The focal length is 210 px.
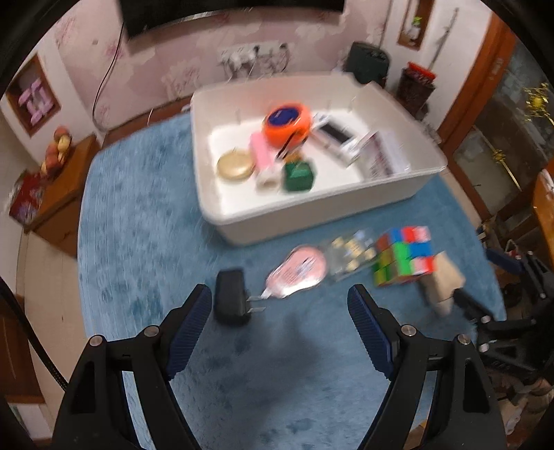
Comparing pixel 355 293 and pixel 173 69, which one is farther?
pixel 173 69

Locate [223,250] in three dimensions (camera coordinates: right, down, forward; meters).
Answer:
(-0.064, 0.023, 0.246)

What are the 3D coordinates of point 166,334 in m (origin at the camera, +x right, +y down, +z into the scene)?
(-0.045, 0.041, 0.070)

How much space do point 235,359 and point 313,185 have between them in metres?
0.24

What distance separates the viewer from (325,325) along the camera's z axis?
21.3cm

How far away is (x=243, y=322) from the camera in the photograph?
0.640 feet

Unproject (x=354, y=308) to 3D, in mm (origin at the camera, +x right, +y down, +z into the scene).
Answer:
(41, 42, 104)

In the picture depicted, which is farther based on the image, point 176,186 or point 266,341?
point 176,186

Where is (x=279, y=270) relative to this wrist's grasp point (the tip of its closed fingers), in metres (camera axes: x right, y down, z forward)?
(0.002, 0.006, 0.090)

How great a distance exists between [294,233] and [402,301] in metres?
0.16

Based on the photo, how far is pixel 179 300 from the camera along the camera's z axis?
218 mm

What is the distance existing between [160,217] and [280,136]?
8.06 inches

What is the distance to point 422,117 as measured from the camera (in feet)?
3.95

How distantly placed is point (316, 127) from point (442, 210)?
0.26m

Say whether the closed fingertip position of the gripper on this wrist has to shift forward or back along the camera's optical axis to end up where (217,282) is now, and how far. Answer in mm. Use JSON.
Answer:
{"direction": "forward", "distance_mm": 80}

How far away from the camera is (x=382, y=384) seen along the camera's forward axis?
179 mm

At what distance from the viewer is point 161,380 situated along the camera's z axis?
48mm

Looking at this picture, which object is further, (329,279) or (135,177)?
(135,177)

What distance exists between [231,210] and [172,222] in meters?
0.08

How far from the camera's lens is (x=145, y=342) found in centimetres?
6.3

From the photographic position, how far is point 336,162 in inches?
12.21

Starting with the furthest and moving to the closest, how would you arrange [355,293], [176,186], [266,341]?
[176,186] > [266,341] > [355,293]

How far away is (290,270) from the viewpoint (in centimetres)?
22.1

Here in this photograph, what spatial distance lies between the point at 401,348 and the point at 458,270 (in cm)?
29.2

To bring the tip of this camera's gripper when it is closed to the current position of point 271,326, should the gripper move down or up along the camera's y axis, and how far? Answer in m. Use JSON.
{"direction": "down", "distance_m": 0.067}

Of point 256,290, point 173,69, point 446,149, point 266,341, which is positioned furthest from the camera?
point 446,149

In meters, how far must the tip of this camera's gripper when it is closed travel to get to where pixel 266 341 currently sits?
0.11
